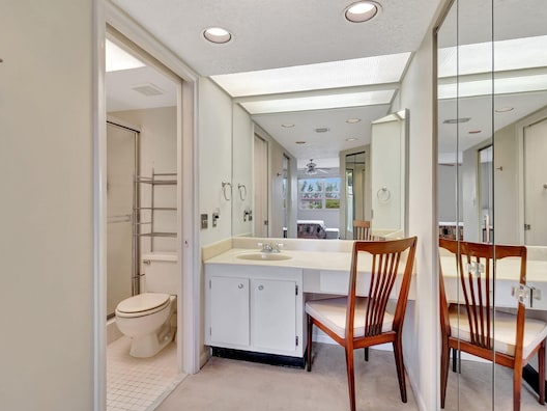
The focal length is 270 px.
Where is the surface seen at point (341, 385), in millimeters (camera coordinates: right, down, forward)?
(472, 1241, 1862)

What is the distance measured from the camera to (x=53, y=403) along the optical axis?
41.2 inches

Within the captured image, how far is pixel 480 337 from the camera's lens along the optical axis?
1.13 metres

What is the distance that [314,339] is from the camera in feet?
8.18

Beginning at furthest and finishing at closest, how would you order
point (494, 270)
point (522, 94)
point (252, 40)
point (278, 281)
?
point (278, 281) → point (252, 40) → point (494, 270) → point (522, 94)

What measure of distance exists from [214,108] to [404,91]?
153 centimetres

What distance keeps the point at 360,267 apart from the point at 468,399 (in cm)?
88

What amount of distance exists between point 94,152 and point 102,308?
701mm

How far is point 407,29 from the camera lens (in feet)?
4.77

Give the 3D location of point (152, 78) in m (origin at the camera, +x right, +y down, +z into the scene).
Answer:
(-0.95, -1.00, 2.15)

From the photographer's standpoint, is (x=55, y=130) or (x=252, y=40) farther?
(x=252, y=40)

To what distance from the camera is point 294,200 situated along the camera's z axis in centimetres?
257

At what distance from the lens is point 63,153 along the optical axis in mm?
1083

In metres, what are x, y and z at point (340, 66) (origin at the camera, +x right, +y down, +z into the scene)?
(0.52, -1.07, 2.07)

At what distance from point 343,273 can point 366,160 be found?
107 cm

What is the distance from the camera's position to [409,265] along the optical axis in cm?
166

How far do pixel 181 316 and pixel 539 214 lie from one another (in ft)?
6.81

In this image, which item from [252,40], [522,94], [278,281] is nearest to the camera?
[522,94]

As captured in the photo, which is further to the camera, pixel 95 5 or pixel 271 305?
pixel 271 305

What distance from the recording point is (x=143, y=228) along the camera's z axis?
2.90 m

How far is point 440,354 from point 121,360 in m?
2.30

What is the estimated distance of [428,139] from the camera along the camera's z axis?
4.89 feet

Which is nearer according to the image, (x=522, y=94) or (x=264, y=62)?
(x=522, y=94)
